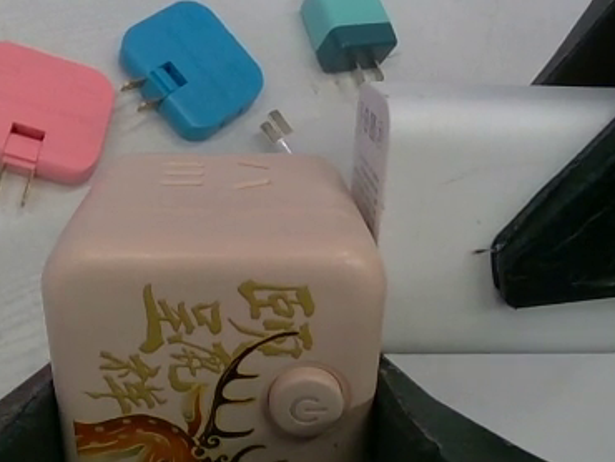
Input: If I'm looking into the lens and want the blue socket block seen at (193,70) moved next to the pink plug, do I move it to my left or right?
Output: Right.
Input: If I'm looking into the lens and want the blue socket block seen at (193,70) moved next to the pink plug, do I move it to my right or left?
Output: Right.
